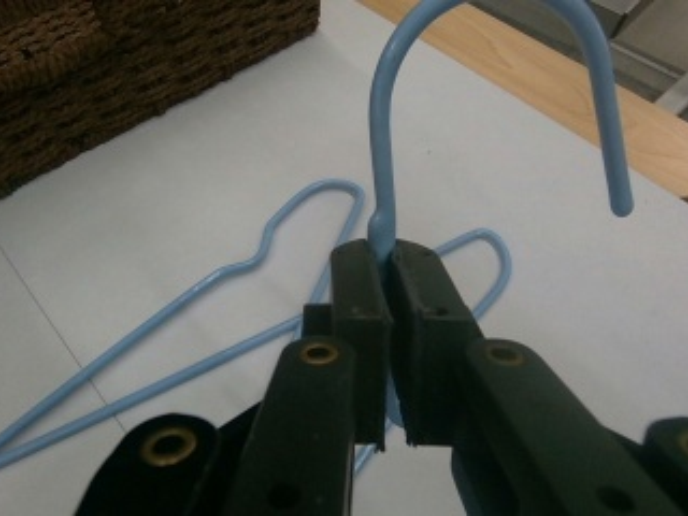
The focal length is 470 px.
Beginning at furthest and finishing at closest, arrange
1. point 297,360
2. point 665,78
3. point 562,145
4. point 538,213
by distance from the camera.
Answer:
point 665,78, point 562,145, point 538,213, point 297,360

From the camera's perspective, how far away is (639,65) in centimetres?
141.0

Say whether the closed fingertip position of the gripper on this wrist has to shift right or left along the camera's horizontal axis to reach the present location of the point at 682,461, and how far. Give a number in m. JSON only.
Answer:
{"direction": "right", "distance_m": 0.032}

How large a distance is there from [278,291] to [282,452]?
17.9 centimetres

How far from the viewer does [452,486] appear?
0.616 ft

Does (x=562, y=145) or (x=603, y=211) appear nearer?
(x=603, y=211)

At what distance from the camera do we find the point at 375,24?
0.346 meters

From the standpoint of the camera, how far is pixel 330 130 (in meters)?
0.288

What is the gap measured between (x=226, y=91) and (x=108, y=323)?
0.545ft

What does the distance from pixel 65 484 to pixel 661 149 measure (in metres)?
0.393

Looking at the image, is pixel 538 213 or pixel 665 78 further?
pixel 665 78

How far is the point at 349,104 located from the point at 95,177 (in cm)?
15.8

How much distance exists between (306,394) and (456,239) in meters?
0.199

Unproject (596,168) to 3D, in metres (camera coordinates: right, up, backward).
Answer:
(0.152, 0.054, -0.282)

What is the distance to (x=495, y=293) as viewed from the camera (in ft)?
0.763

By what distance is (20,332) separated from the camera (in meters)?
0.212

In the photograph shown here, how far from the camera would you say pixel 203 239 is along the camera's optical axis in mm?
243

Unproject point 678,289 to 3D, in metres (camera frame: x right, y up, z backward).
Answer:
(0.172, -0.016, -0.241)

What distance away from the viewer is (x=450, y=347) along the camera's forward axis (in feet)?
0.249

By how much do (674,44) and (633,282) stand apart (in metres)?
1.629

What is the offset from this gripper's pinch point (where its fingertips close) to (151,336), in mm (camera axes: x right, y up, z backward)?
(-96, -30, -102)

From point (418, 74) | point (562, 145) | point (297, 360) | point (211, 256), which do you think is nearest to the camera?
point (297, 360)

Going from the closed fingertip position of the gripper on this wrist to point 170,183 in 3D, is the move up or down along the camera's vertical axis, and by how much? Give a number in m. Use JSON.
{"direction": "up", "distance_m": 0.048}

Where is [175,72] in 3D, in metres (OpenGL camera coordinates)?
(-0.100, 0.110, -0.274)

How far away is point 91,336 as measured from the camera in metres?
0.213

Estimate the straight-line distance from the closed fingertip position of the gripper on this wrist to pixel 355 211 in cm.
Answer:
14.5

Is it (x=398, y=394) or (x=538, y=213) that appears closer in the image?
(x=398, y=394)
